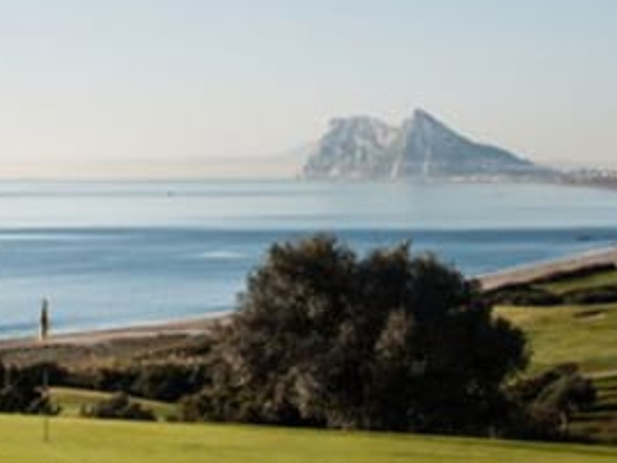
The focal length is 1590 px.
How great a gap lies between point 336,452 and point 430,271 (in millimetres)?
24974

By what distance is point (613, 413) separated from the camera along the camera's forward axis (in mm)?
56977

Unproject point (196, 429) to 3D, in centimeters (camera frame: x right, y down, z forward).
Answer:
(-204, 361, 2874)

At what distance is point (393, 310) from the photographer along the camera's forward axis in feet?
158

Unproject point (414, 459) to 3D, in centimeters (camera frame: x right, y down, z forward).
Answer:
(157, 341, 2386)

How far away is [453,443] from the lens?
88.3 feet

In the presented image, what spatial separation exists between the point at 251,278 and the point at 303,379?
12.9 feet

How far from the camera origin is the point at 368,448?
2542 centimetres

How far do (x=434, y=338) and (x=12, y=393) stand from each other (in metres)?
18.1

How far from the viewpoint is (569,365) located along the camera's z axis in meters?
72.9

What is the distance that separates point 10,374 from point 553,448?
3804cm

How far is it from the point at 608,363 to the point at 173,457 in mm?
55565

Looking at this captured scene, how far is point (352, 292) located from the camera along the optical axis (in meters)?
49.2

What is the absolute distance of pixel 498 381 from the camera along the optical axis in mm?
49735

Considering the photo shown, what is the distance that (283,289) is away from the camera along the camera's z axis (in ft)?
162

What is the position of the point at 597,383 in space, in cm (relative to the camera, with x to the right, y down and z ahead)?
(1207, 642, 6777)

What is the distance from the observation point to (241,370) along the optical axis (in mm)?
49884
